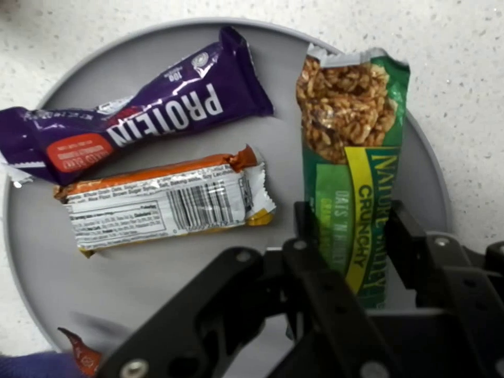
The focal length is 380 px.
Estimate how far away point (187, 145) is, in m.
0.225
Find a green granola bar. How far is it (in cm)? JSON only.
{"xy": [351, 113], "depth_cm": 14.2}
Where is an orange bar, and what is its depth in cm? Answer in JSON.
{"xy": [165, 207], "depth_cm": 20.7}
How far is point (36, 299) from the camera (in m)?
0.250
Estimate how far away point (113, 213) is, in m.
0.210
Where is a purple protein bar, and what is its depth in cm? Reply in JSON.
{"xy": [165, 113], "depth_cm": 19.2}
